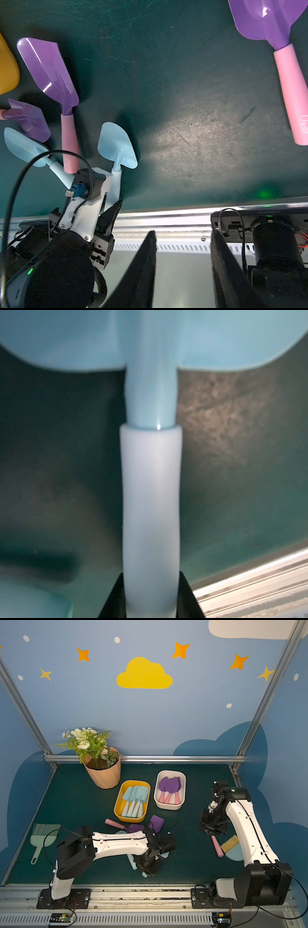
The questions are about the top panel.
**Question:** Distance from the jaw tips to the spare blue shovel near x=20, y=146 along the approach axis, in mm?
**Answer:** About 239mm, forward only.

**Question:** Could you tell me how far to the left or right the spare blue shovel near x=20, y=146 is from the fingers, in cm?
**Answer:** 31.6cm left to line up with the spare blue shovel near x=20, y=146.

